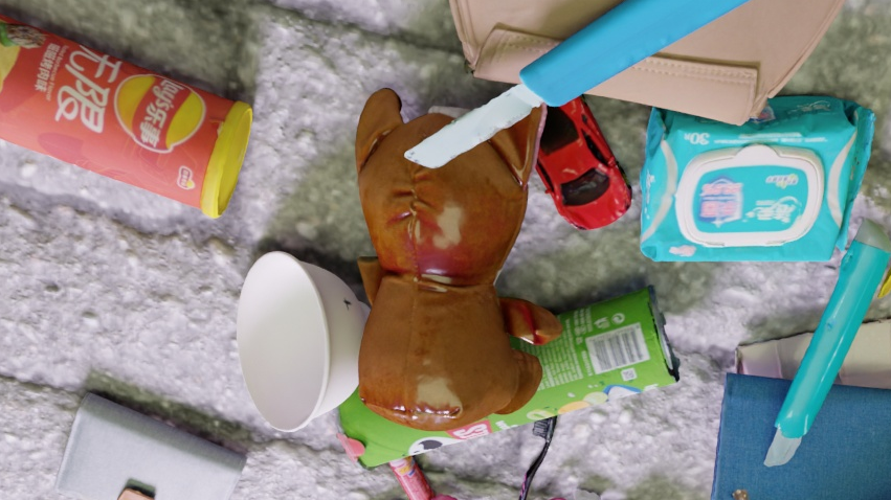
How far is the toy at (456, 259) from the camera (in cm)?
57.6
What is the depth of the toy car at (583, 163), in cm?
58.9
